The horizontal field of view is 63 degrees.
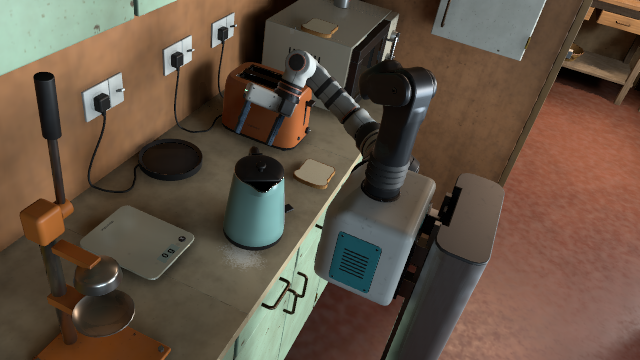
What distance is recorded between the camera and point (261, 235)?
1.276 m

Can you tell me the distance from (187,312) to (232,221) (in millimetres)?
246

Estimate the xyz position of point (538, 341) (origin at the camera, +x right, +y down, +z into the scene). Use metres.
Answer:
(0.971, 0.718, 2.310)

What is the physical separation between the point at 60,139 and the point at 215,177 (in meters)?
0.425

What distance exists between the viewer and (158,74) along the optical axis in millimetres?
1500

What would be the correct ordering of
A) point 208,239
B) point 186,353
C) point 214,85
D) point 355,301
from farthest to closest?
point 355,301 > point 214,85 > point 208,239 > point 186,353

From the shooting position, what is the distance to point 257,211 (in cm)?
123.1

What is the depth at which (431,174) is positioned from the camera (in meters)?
2.413

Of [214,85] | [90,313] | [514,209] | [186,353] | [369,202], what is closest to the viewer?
[369,202]

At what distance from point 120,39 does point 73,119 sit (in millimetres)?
231

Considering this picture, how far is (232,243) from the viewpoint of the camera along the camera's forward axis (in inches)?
51.37

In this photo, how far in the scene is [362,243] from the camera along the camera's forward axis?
32.84 inches

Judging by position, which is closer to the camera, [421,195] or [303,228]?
[421,195]

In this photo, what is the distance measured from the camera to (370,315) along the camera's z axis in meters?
2.279

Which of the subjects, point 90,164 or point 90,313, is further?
point 90,164

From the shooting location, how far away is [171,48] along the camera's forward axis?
1495 millimetres

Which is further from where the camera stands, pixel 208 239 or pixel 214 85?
pixel 214 85

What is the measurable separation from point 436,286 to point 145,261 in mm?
710

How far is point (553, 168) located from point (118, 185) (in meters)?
2.943

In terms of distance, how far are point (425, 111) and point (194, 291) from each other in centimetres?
69.8

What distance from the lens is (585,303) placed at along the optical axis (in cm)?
253.8

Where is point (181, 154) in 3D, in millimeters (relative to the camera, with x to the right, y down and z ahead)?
(-410, -75, 1539)

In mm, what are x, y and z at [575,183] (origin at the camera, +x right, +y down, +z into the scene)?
(1655, 23, 3366)
